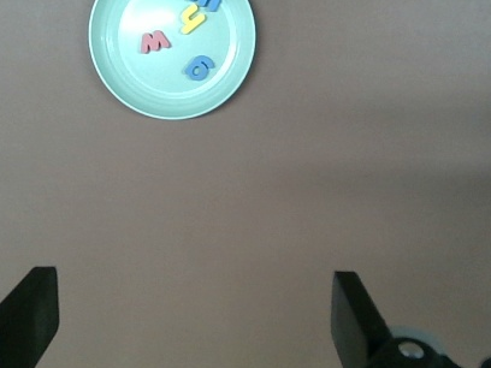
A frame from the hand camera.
Prompt: Sideways and up-down adjustment to point the claw at the green plate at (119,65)?
Response: 5 in to the left, 4 in up

Prompt: What's the z-distance of the green plate from the camera?
Response: 23 in

